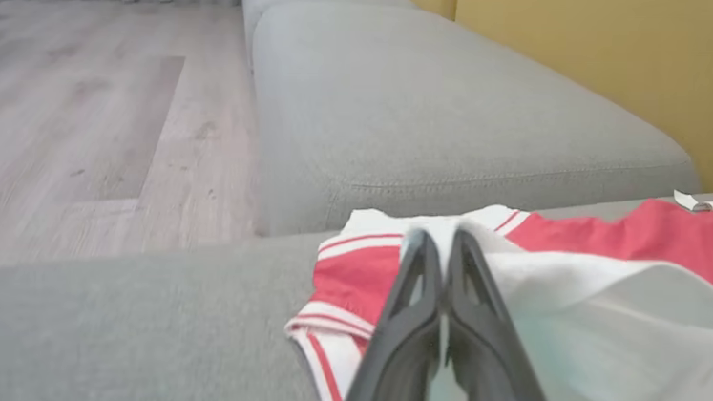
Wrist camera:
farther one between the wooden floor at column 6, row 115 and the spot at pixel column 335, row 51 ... The wooden floor at column 6, row 115.
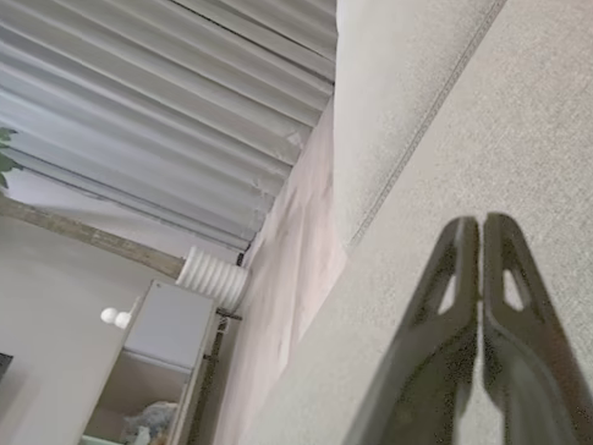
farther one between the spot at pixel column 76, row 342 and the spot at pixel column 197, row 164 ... The spot at pixel column 197, row 164.
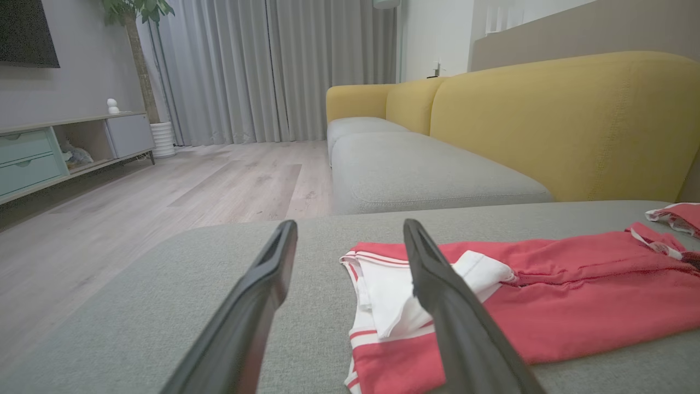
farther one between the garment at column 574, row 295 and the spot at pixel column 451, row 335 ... The garment at column 574, row 295.
